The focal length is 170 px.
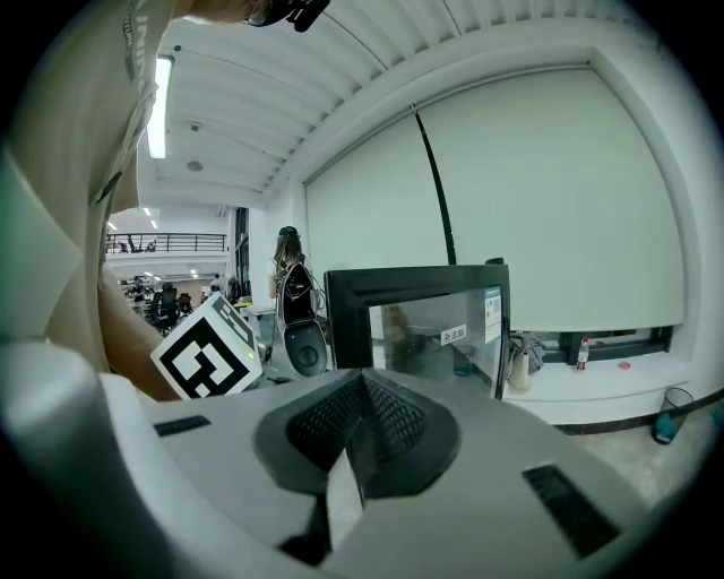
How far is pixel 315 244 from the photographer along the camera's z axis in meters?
2.115

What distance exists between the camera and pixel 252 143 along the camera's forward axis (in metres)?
1.532

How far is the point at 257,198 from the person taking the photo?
8.806ft

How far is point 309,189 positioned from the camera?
217.5 cm

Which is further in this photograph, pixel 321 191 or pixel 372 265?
pixel 321 191

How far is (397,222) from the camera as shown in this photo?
134.0 cm

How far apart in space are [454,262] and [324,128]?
6.491 ft

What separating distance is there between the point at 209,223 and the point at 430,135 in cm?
811.0

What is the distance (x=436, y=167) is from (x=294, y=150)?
75.11 inches

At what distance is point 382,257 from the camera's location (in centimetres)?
145.5

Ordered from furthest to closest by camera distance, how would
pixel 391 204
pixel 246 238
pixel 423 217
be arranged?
pixel 246 238 > pixel 391 204 > pixel 423 217

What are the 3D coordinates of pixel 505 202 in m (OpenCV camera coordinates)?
(0.898, -0.514, 0.827)

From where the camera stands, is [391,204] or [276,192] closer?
[391,204]

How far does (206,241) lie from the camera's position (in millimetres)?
5264

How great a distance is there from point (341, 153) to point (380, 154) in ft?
2.006

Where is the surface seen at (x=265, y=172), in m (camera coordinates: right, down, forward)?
(-1.532, -1.771, 2.193)

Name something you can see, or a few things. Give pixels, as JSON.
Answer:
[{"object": "glass pane", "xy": [436, 334]}]

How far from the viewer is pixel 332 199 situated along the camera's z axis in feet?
6.107
